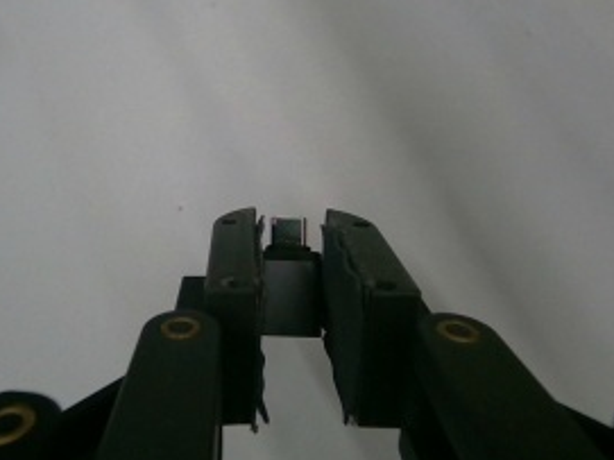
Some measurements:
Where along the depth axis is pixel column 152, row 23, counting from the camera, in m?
Around 0.160 metres.

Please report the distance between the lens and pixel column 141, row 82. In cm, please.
I'd say 15.5 centimetres.

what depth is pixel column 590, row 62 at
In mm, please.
Somewhere near 167 millimetres.

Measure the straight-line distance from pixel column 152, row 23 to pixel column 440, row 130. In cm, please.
That's roughly 10.1 centimetres.

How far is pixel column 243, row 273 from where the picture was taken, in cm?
Maybe 7.8 centimetres.

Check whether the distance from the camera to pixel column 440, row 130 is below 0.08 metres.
no

